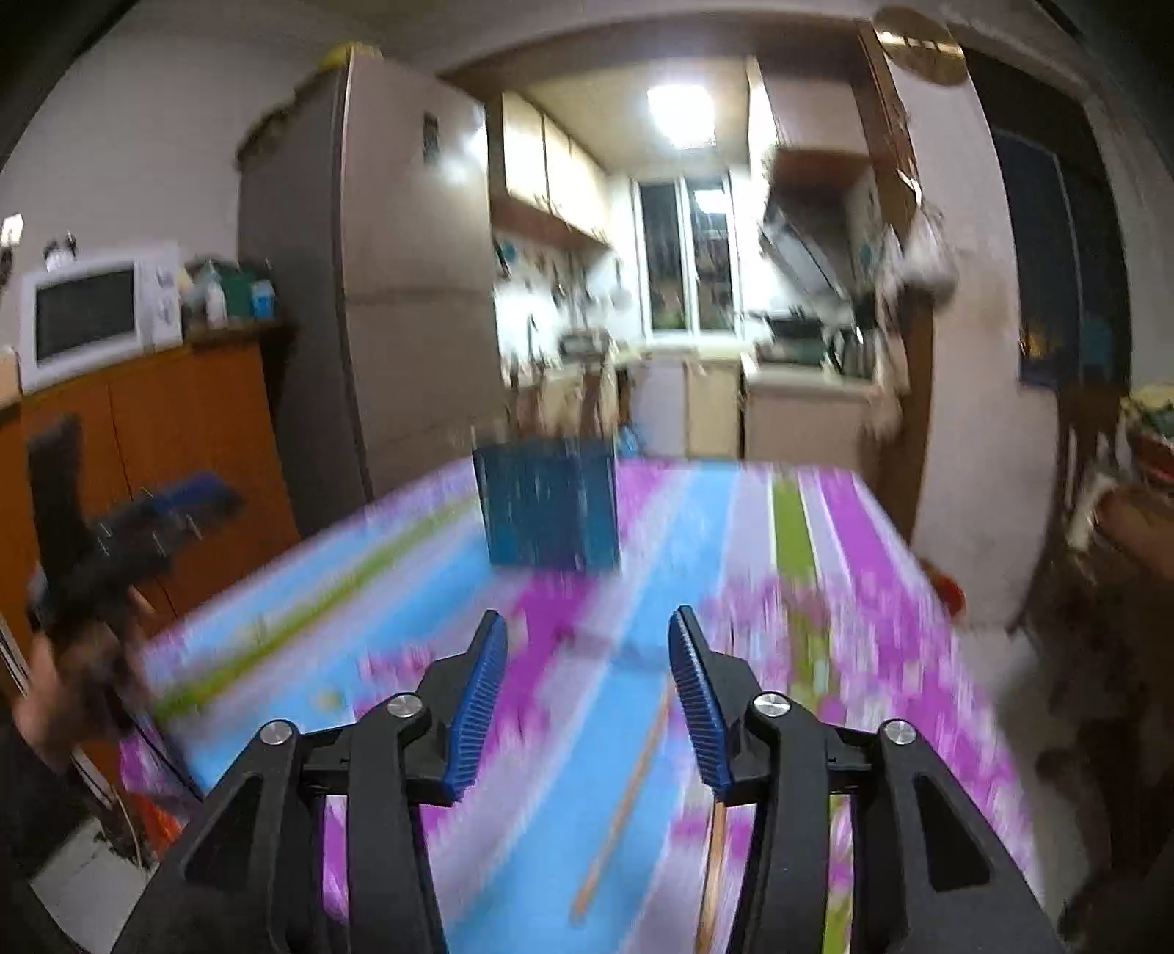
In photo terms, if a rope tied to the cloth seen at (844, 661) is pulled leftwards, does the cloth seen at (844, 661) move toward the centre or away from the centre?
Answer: Toward the centre
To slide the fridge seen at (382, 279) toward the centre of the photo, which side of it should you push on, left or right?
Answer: Left
